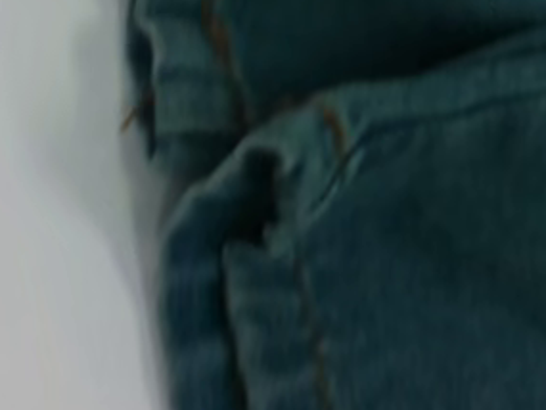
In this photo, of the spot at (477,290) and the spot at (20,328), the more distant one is the spot at (477,290).
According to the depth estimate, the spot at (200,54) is 205mm from the camera.
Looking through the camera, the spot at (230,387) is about 203mm away.
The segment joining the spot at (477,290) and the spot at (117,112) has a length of 78mm.
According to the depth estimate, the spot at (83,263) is 199mm from the camera.
